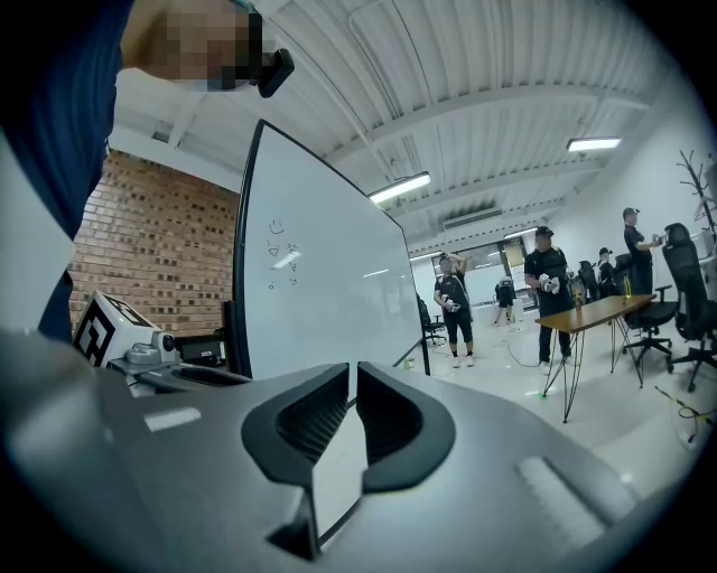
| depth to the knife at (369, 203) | Not found |
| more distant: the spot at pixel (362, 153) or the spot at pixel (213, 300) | The spot at pixel (362, 153) |
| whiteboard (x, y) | (314, 292) |
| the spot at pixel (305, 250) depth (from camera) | 1.4ft |
